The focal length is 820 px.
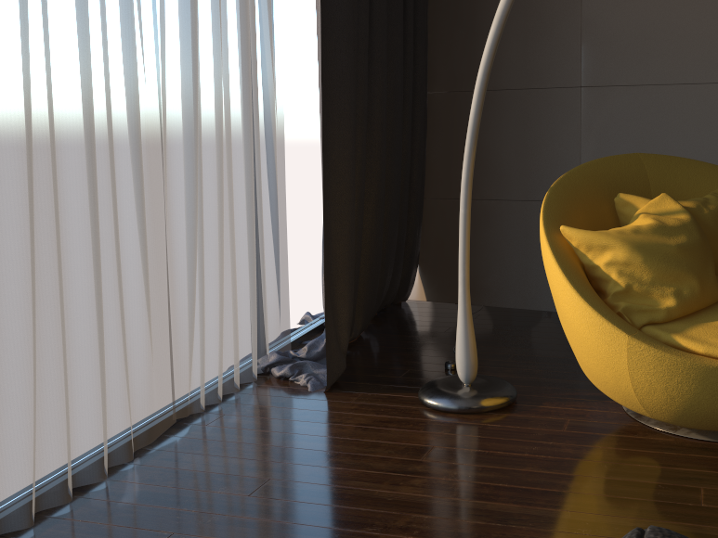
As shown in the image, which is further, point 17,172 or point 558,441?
point 558,441

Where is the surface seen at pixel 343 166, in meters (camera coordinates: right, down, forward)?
(-0.07, -0.46, 3.68)

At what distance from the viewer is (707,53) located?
444cm

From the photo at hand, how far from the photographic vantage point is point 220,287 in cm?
340

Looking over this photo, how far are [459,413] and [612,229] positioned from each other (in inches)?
36.6

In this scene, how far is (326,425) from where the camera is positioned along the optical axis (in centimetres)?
314

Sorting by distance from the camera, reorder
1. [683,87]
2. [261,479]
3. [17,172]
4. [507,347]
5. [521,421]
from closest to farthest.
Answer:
[17,172] → [261,479] → [521,421] → [507,347] → [683,87]

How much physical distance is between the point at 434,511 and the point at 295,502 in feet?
1.36

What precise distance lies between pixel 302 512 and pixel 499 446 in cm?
77

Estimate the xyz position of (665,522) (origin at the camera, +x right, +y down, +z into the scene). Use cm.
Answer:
(84, 70, 218)

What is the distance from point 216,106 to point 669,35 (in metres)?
2.73

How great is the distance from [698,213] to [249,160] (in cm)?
190

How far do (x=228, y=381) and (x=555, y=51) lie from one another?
278 cm

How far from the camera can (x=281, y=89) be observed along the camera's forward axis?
3.97m

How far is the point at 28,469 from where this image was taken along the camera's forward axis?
2.39 metres

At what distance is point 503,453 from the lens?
9.05 feet

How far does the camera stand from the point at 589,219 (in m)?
3.19

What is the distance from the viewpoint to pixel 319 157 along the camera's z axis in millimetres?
4714

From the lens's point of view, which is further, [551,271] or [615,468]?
[551,271]

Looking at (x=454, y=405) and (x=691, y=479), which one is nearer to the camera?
(x=691, y=479)

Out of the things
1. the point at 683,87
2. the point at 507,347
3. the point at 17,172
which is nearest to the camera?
the point at 17,172

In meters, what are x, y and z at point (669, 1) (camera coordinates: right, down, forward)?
(1.79, -1.55, 4.48)

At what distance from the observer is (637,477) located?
2.49m
